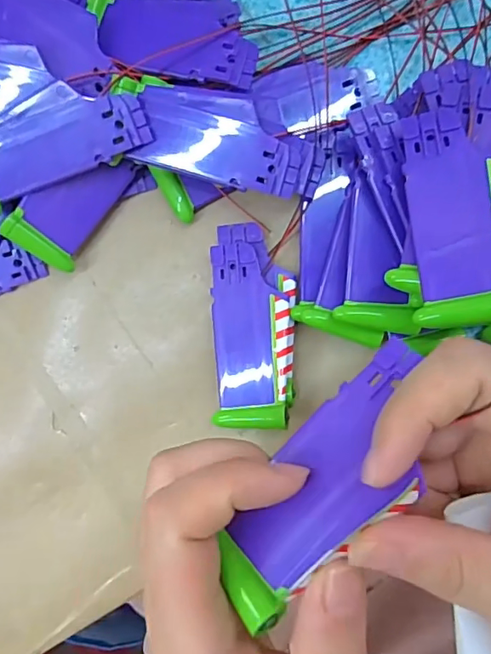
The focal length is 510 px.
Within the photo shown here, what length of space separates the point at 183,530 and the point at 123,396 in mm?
144

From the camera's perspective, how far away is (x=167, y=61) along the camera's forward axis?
0.784 ft

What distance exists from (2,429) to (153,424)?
0.294 feet

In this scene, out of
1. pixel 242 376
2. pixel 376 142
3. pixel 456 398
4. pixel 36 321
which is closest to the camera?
pixel 456 398

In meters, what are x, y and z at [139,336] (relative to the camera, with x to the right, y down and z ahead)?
(-0.056, 0.005, 0.271)

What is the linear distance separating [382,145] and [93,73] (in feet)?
0.444

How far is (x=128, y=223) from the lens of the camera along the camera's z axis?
26.8 cm

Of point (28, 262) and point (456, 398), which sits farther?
point (28, 262)

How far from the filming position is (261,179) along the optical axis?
23.6 centimetres

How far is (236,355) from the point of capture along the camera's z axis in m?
0.251

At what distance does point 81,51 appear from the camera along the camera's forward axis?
0.779 ft

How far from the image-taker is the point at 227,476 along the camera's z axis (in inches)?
5.72

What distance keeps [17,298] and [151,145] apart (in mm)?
113

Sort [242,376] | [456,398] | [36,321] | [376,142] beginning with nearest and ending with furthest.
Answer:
1. [456,398]
2. [376,142]
3. [242,376]
4. [36,321]

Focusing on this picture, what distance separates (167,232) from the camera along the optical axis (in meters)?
0.265

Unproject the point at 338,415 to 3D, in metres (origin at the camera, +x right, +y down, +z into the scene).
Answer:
(0.029, 0.028, 0.161)

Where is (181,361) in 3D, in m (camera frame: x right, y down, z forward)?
(-0.033, 0.018, 0.270)

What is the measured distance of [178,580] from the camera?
0.139 meters

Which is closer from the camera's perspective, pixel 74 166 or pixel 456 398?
pixel 456 398

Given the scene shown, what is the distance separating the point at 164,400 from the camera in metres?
0.270

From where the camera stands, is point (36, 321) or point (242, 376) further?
point (36, 321)

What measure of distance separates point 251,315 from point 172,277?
48 millimetres

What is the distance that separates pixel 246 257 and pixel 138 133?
0.245 ft
